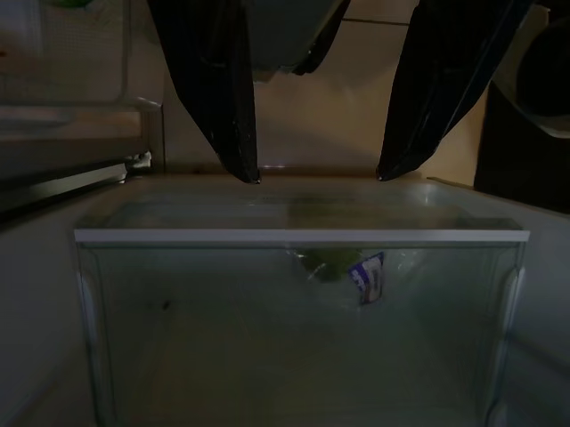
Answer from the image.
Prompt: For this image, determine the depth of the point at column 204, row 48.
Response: About 6.6 cm.

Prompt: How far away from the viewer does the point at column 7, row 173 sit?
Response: About 23.8 cm from the camera.

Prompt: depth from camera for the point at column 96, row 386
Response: The depth is 36.9 cm.

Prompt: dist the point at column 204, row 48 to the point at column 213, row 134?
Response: 2.1 cm

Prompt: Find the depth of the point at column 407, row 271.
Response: Maybe 51.8 cm.

